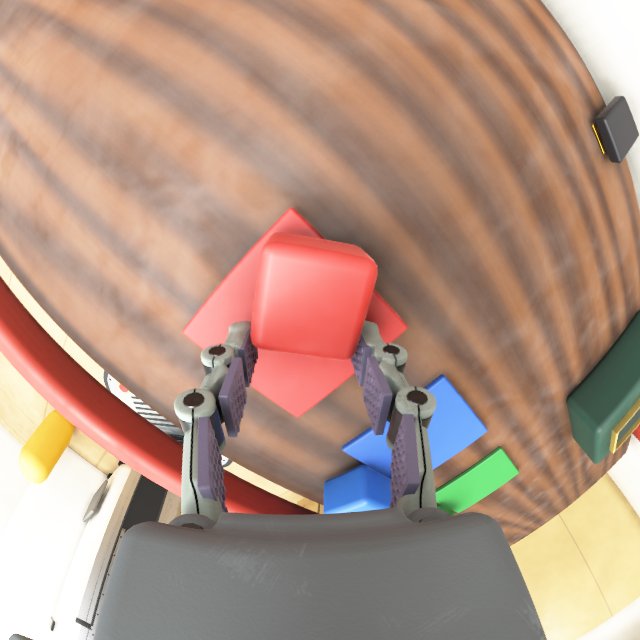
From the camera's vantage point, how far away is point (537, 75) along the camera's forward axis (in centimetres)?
10.5

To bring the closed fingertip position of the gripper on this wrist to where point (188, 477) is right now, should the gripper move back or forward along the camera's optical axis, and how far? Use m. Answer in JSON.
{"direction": "back", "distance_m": 0.072}

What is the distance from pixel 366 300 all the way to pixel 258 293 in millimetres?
45

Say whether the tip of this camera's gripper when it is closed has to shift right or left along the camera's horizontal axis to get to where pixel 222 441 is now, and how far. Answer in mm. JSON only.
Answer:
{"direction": "left", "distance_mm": 29}

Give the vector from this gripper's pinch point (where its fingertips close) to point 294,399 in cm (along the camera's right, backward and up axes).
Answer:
(-0.9, -5.0, -3.6)

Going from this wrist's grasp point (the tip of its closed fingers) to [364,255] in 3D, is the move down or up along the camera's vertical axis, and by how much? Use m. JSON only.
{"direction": "up", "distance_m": 0.045}

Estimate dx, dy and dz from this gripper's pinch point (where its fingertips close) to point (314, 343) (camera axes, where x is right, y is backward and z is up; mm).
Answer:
(5, 12, 8)

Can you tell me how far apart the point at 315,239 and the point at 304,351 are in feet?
0.174

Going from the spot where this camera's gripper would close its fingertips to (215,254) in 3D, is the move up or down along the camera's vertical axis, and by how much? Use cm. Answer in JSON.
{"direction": "up", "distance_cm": 5.4}

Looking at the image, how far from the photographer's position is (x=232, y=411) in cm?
9.9

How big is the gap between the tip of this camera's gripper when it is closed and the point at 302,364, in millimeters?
40

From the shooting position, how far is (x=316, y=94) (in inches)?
4.65

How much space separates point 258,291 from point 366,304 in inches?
1.80

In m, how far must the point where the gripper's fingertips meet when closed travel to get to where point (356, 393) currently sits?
0.076

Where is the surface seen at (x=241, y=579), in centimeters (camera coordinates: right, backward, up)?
(-1.2, -3.1, -4.1)

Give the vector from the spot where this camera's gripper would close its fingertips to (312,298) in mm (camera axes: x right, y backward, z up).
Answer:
(5, 21, 27)

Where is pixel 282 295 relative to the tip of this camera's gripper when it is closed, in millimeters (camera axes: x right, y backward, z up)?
(-8, 23, 28)

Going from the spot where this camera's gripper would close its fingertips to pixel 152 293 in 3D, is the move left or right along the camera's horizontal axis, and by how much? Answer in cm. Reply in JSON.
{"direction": "left", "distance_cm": 9.5}

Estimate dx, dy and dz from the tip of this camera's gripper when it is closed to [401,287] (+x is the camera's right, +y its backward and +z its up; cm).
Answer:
(5.6, -2.8, 3.7)

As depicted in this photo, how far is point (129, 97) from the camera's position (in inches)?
4.13
